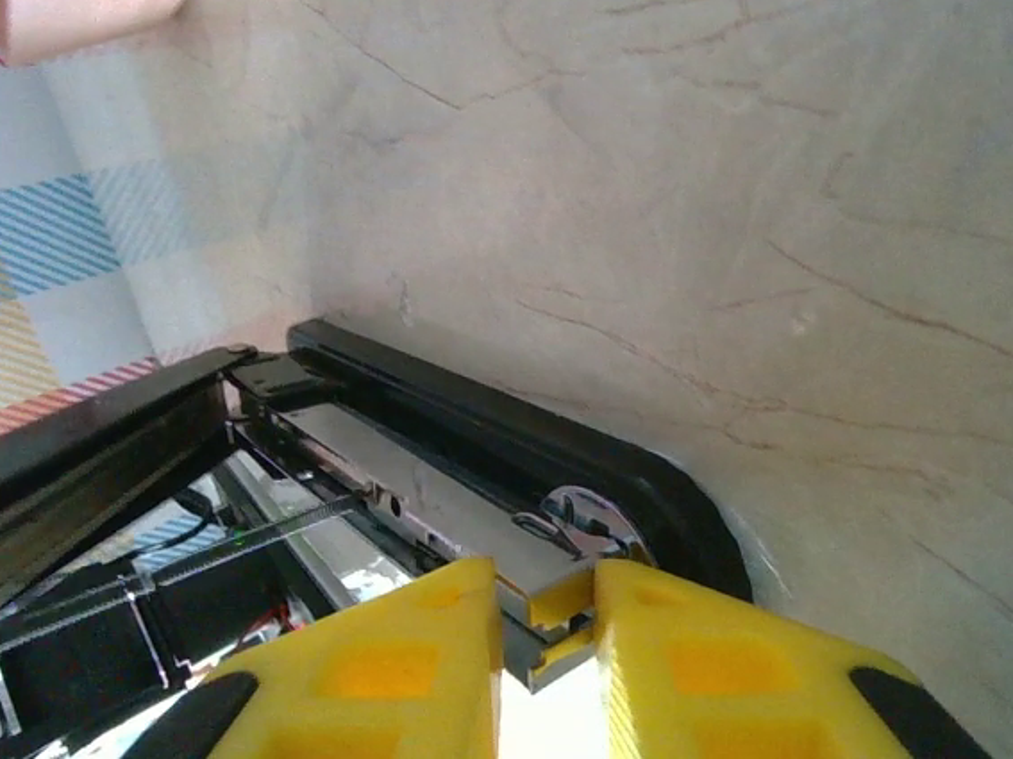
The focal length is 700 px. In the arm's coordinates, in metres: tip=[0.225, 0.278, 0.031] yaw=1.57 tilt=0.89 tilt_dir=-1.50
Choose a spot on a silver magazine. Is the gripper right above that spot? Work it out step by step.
Silver magazine: pixel (447, 500)
Spot straight below the gripper: (547, 597)
Error right in the picture: about -0.030 m
Error up in the picture: about -0.006 m (as if seen from straight overhead; perspective puts the point's pixel above the landing spot)
Picture right, in the arm's axes = (cos(yaw), sin(yaw)) = (cos(1.57), sin(1.57)) = (0.001, 1.000)
Picture up, in the arm's axes = (-sin(yaw), cos(yaw)) = (-1.000, 0.001)
Move = error right * picture right + error up * picture up = -0.030 * (0.001, 1.000) + (-0.006) * (-1.000, 0.001) = (0.006, -0.030) m
Target = tip + move = (0.225, 0.278) + (0.006, -0.030) = (0.231, 0.248) m
Distance to move = sqrt(0.006^2 + (-0.030)^2) = 0.031 m
Lined up (within 0.02 m)? 0.031 >= 0.02, so no
